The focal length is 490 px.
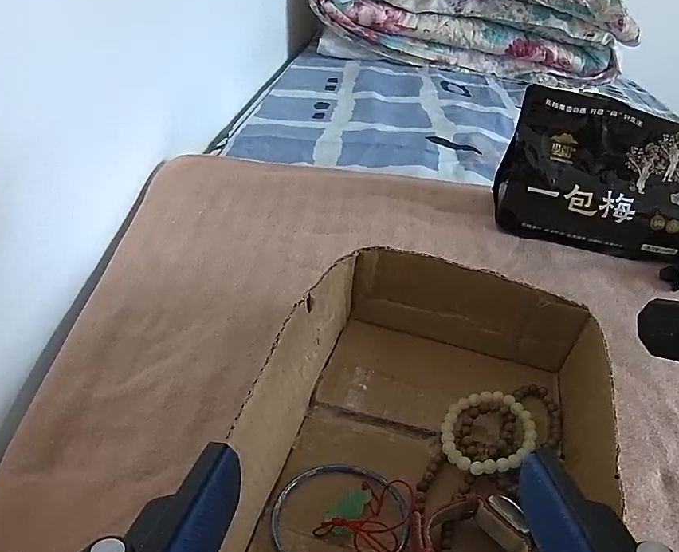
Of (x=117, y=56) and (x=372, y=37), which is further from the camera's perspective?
(x=372, y=37)

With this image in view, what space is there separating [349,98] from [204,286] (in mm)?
535

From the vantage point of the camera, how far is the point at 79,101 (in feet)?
1.084

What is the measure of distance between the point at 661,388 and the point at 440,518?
0.219 metres

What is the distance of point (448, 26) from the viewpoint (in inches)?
37.11

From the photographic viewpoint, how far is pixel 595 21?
868mm

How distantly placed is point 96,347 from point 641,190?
1.584ft

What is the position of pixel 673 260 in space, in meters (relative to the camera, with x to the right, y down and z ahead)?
(0.351, -0.025, 0.435)

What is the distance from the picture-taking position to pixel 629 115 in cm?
36.9

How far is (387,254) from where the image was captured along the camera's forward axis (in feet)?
1.024

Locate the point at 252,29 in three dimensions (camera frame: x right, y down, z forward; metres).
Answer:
(-0.148, -0.407, 0.731)

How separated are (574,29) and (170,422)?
108.4 cm

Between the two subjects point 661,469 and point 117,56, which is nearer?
point 661,469

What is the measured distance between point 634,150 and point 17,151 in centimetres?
49.8

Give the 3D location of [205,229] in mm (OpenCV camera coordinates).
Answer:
(-119, -43, 425)

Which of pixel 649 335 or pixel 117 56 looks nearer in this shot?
pixel 649 335

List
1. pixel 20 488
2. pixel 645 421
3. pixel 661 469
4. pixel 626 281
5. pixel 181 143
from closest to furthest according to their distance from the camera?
1. pixel 20 488
2. pixel 661 469
3. pixel 645 421
4. pixel 626 281
5. pixel 181 143

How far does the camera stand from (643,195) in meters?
0.403

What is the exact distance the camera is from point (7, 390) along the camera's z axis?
0.272 meters

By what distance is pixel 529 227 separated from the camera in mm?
454

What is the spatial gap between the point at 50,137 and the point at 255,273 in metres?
0.194

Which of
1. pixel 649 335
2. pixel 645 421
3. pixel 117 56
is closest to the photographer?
pixel 649 335

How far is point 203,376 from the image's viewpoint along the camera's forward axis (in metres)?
0.300
